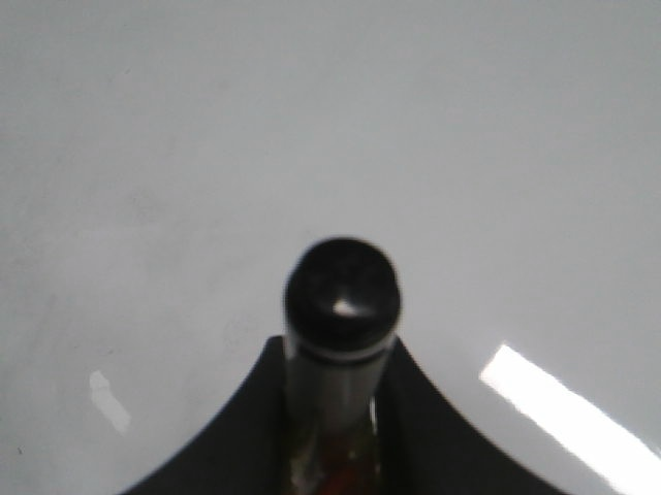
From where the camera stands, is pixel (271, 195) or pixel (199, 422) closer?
Pixel (199, 422) is nearer.
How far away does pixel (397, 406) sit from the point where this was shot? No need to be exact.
Depth: 8 cm.
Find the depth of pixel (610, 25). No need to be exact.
28 cm, roughly.
